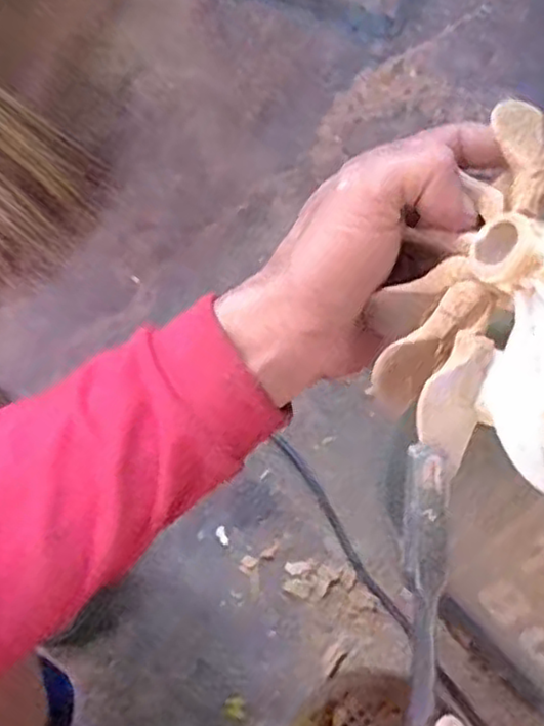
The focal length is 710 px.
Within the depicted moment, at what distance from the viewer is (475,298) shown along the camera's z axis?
0.837ft

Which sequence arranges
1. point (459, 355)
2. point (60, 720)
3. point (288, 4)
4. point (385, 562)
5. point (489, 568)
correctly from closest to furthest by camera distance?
point (459, 355) < point (489, 568) < point (60, 720) < point (385, 562) < point (288, 4)

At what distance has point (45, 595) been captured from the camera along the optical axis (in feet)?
0.987

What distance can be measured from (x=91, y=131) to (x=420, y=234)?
0.722 metres

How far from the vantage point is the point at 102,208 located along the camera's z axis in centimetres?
85.0

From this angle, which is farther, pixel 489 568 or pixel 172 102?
pixel 172 102

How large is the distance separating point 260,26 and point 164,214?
33.1 cm

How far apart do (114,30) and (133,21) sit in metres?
0.031

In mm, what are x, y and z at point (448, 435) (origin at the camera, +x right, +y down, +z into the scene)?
(62, 25, 250)

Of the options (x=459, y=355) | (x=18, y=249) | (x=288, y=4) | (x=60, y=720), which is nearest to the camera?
(x=459, y=355)

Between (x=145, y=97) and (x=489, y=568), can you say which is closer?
(x=489, y=568)

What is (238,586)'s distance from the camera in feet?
2.362

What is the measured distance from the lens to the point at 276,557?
2.369 ft

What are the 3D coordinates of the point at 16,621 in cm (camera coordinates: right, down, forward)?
(-10.4, 10.5, 30.2)

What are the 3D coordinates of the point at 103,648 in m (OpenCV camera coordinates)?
(-0.160, 0.270, 0.706)

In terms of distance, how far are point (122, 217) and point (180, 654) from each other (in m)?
0.480

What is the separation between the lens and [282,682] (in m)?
0.694

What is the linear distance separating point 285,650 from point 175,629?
10.8cm

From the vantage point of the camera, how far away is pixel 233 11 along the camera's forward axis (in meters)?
0.961

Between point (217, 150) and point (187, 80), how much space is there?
12.4cm

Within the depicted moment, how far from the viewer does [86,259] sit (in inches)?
33.50

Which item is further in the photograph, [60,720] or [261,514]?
[261,514]

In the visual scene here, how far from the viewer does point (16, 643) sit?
310 millimetres
